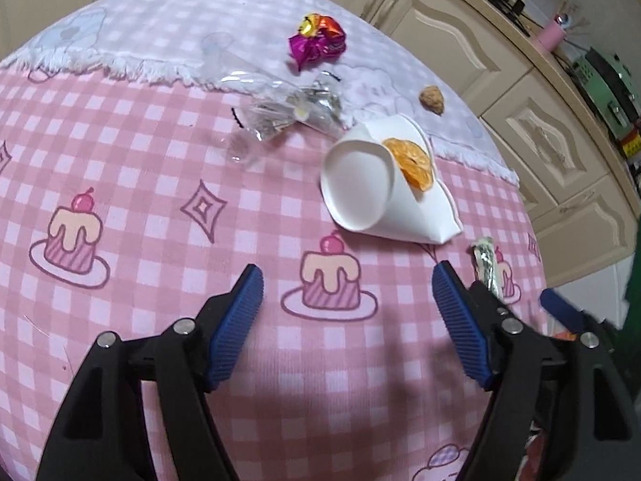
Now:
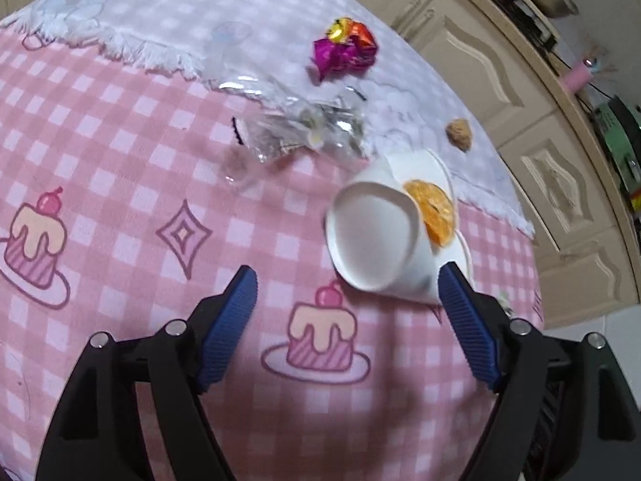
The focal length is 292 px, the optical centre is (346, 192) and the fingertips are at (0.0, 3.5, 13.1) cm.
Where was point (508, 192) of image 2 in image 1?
[487, 146]
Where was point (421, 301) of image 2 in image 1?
[413, 240]
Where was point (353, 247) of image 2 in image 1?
[344, 197]
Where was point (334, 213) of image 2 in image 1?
[325, 174]
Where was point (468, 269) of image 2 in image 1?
[454, 214]
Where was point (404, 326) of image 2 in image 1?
[403, 266]
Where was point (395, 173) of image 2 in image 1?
[373, 134]
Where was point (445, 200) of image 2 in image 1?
[421, 153]
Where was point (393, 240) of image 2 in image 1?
[375, 184]
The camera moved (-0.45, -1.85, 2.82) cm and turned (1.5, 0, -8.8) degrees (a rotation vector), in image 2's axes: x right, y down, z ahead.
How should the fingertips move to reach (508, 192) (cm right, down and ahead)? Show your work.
Same point in image 1: (487, 146)
Lens distortion: too large to triangulate
Depth ≈ 27.3 cm
Right of the camera ≈ 17.0 cm
Down from the camera ≈ -0.1 cm
Offset = (right, down, depth) − fingertips = (17.0, -0.1, 27.3) − (0.0, 3.5, 13.1) = (17.0, -3.6, 14.2) cm
Between the fingers? no
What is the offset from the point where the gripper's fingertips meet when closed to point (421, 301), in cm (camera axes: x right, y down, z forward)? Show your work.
Same point in image 1: (413, 240)
Lens distortion: too large to triangulate
Depth ≈ 14.6 cm
Right of the camera ≈ 4.0 cm
Down from the camera ≈ 5.8 cm
Offset = (right, down, depth) − fingertips = (4.0, 5.8, 14.6) − (0.0, 3.5, 13.1) = (4.0, 2.3, 1.5) cm
Between the fingers? no
